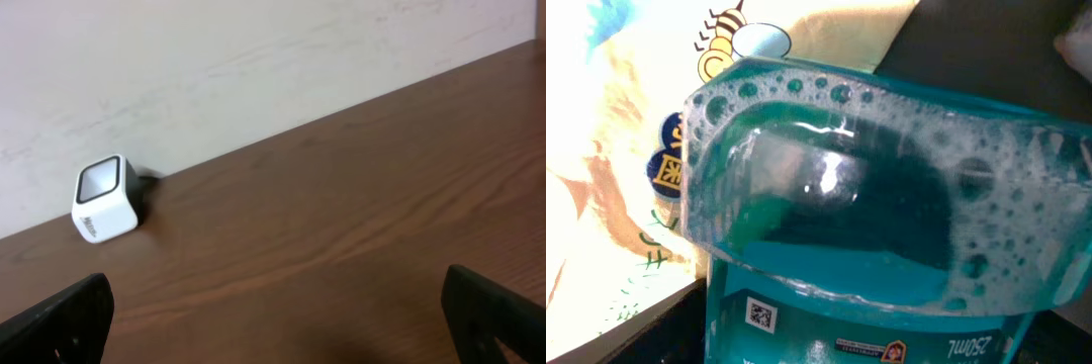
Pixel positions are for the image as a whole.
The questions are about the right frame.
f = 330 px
### How far must I push the gripper forward so the fingertips line up with the yellow packet at x=740, y=45?
a) 35 mm
b) 12 mm
c) 21 mm
a

### Tell me how to nudge the arm so it's aiming right at the yellow packet at x=740, y=45.
a) right by 31 mm; down by 66 mm
b) left by 31 mm; down by 66 mm
c) left by 31 mm; up by 66 mm
d) right by 31 mm; up by 66 mm
c

